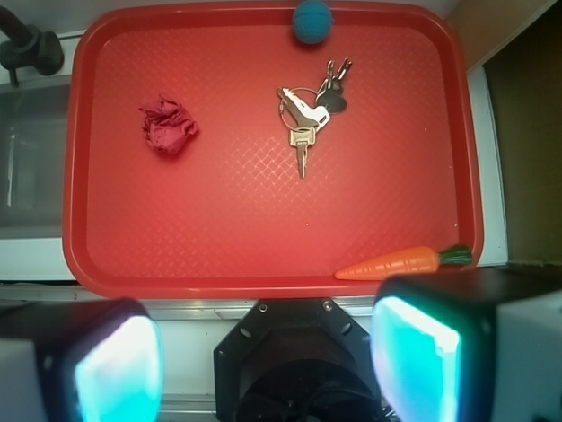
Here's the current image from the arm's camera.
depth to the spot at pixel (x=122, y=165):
27.1 cm
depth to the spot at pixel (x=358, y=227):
27.5 cm
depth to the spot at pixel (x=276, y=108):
28.2 cm
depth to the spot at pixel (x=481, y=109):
30.2 cm
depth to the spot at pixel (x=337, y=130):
28.3 cm
